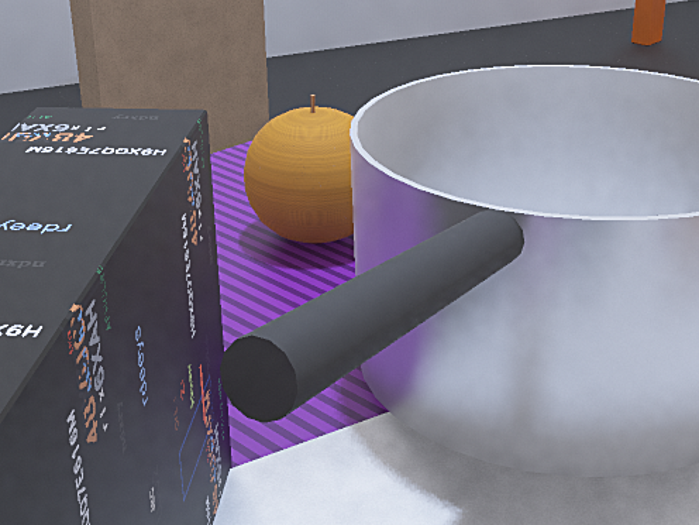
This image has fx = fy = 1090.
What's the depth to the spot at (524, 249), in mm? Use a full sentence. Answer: The camera depth at the spot at (524, 249) is 406 mm.
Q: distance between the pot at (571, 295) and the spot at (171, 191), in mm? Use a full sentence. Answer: The pot at (571, 295) and the spot at (171, 191) sit about 158 mm from each other.
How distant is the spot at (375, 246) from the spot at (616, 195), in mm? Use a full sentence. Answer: The estimated distance from the spot at (375, 246) to the spot at (616, 195) is 186 mm.
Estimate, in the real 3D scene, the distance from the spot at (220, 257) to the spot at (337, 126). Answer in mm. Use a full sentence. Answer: A straight line from the spot at (220, 257) to the spot at (337, 126) would be 103 mm long.
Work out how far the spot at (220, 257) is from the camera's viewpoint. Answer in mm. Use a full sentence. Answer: The distance between the camera and the spot at (220, 257) comes out to 639 mm.
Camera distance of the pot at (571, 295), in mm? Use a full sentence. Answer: The z-distance from the camera to the pot at (571, 295) is 409 mm.
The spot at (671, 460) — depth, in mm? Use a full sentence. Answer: The spot at (671, 460) is at a depth of 448 mm.
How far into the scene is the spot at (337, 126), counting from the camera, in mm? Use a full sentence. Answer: The range from the camera to the spot at (337, 126) is 620 mm.
